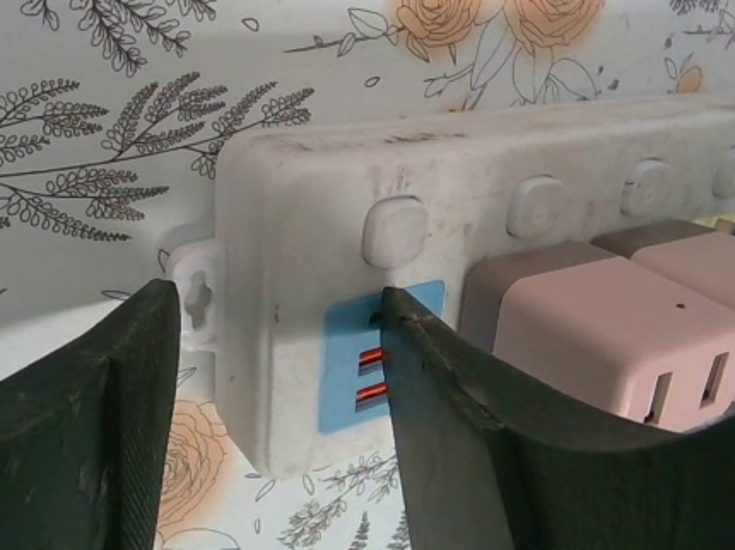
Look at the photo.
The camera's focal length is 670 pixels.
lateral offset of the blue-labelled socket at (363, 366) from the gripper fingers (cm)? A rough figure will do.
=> right by 2
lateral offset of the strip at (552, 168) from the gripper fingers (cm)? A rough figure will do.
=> right by 7
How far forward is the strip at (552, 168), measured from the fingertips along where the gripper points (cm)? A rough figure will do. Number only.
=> 3
